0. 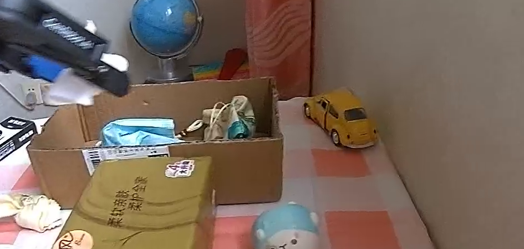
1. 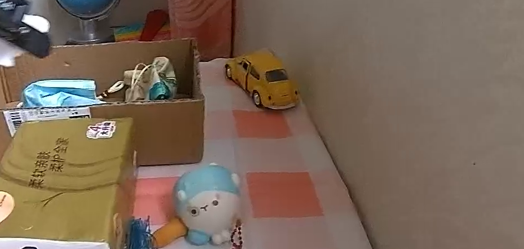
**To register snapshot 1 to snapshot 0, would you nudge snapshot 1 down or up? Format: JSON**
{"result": "down"}

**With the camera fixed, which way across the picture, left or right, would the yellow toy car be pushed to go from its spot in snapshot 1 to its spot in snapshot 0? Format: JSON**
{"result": "right"}

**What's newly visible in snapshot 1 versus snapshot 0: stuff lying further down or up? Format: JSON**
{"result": "down"}

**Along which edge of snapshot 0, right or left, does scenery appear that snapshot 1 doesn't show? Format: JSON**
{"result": "left"}

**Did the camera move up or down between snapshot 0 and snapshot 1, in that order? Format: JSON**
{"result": "down"}

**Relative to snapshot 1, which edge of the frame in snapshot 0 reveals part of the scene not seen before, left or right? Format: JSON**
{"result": "left"}

